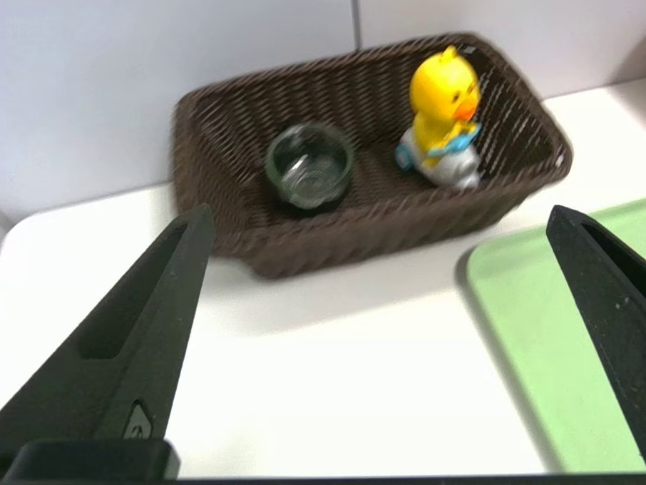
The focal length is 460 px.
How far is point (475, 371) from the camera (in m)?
0.34
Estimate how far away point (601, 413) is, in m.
0.31
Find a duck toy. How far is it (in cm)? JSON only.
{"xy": [435, 150], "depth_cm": 40.9}
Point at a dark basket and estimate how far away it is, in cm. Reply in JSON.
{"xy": [396, 215], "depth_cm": 32.1}
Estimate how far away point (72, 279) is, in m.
0.44
